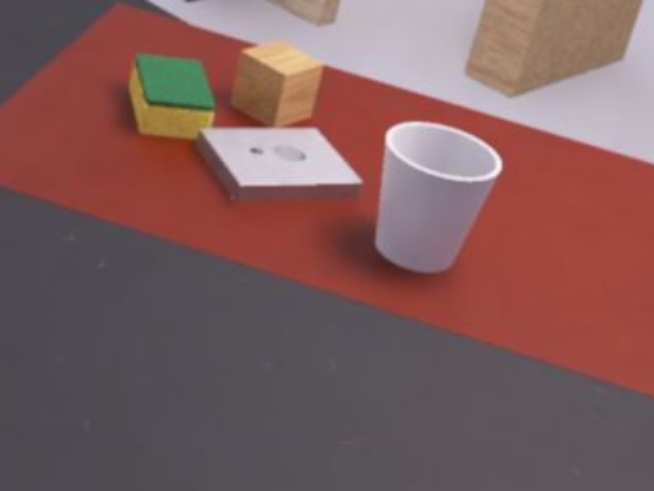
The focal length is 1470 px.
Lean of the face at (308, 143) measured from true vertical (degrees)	89
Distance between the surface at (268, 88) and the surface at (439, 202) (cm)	24.9
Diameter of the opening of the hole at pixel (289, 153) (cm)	2.8
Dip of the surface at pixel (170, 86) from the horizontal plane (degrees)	0
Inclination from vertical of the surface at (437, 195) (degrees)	9
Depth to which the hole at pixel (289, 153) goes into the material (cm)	0.6
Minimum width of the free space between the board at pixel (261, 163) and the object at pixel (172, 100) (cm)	0.7
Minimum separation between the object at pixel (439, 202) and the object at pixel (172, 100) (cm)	16.7
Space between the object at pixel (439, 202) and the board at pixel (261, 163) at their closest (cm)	4.3
